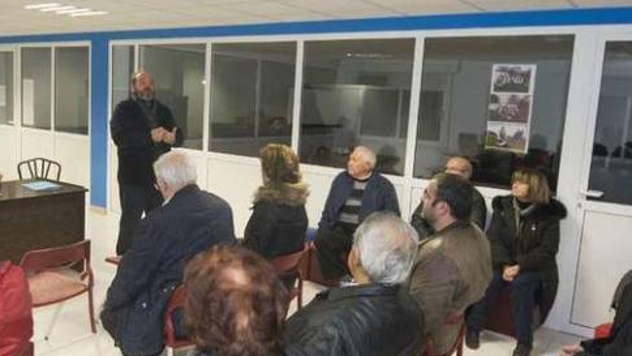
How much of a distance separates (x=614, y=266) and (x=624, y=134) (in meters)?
0.96

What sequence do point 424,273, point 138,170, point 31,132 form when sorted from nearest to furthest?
point 424,273, point 138,170, point 31,132

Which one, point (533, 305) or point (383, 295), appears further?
point (533, 305)

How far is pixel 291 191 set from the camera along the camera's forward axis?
3532 mm

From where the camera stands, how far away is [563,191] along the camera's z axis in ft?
15.1

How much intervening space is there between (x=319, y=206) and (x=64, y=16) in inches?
134

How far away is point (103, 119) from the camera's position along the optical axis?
733 cm

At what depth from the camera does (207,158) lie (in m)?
6.63

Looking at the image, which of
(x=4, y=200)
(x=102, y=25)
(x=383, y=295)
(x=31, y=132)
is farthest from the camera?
(x=31, y=132)

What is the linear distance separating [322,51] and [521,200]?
245cm

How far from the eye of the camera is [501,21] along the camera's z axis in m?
4.75

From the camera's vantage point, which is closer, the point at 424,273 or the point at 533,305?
the point at 424,273

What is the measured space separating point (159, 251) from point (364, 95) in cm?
340

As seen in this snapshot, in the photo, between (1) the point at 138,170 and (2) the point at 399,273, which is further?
(1) the point at 138,170

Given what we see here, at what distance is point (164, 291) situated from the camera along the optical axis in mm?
2705

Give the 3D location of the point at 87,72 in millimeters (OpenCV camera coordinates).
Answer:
(-3112, -1440, 7556)

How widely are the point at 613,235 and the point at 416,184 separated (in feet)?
5.07

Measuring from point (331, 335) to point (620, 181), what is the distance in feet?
11.3

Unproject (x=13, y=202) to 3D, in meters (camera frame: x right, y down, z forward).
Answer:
(-2.31, 0.19, 4.16)

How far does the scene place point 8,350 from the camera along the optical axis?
1.79 m

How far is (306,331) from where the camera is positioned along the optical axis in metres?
1.83

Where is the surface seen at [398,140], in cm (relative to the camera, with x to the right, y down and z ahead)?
(74, -35, 543)

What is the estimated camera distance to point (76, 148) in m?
7.77
